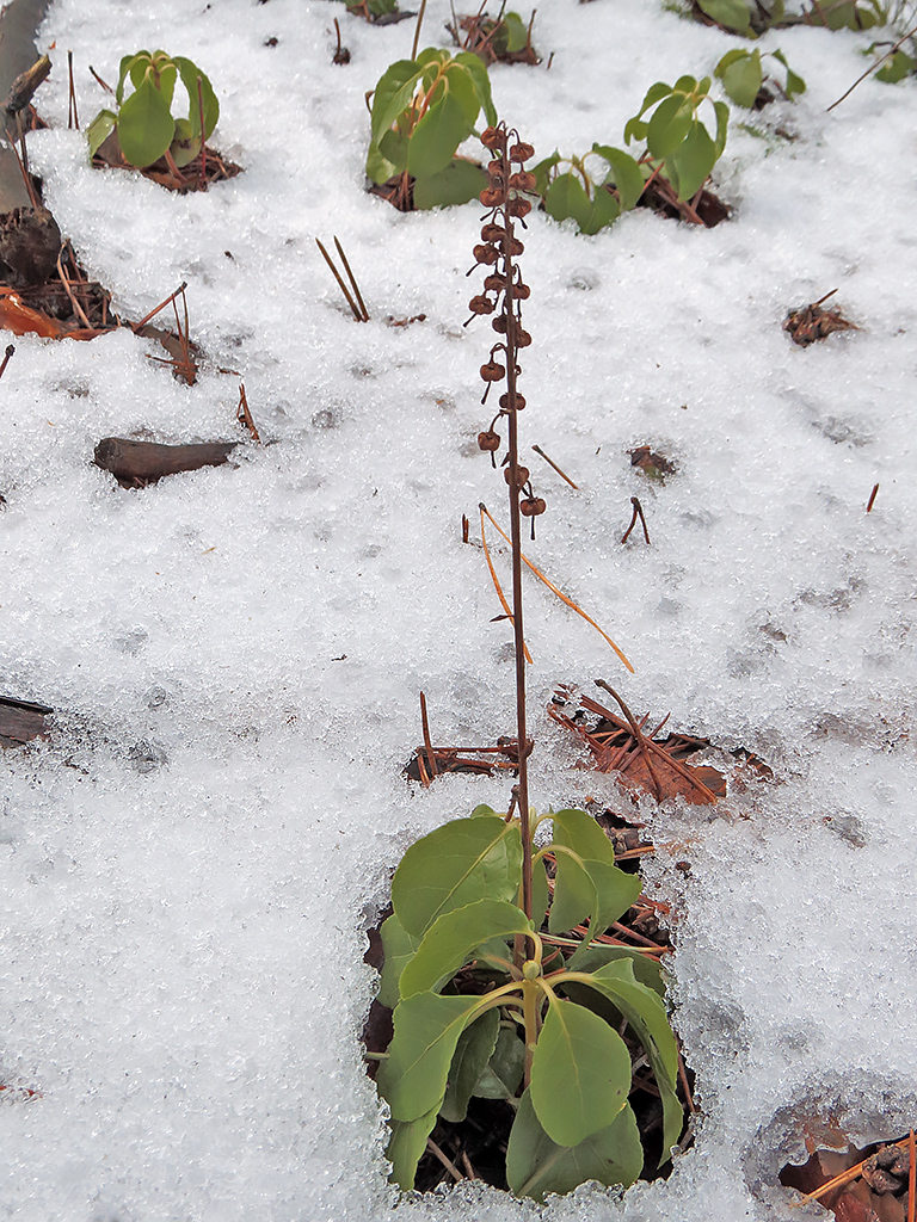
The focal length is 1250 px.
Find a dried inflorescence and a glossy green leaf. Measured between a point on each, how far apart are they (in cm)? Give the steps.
Dried inflorescence: at (506, 300), depth ≈ 28.7 cm
Glossy green leaf: at (578, 1073), depth ≈ 30.6 cm
Offset in the image plane ≈ 18.5 cm
Depth offset = 30.6 - 28.7 = 1.9 cm
Total distance = √(offset in the image plane² + depth offset²) = √(18.5² + 1.9²) = 18.6 cm
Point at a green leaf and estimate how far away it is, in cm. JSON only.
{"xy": [650, 1037], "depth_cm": 33.2}
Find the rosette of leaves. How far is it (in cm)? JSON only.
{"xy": [519, 1005], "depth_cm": 34.2}
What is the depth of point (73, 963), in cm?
37.8
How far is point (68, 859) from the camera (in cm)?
40.3
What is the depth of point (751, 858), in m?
0.42
